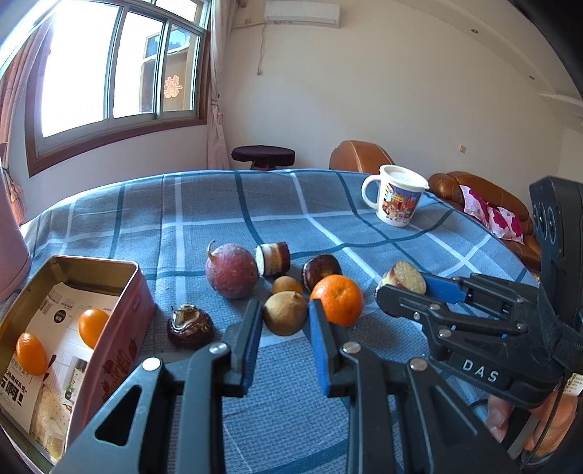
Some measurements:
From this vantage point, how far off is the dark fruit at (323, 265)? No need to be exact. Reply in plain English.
The scene depth at the dark fruit at (323, 265) is 22 centimetres.
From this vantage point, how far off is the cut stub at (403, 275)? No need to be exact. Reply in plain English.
The scene depth at the cut stub at (403, 275) is 15 centimetres.
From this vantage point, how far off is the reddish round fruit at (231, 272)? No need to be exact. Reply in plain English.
The scene depth at the reddish round fruit at (231, 272) is 18 centimetres.
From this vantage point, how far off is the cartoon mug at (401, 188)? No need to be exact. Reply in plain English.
The scene depth at the cartoon mug at (401, 188) is 34 centimetres.
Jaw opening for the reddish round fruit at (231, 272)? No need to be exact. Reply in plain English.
Measured across, the reddish round fruit at (231, 272) comes to 5 centimetres.
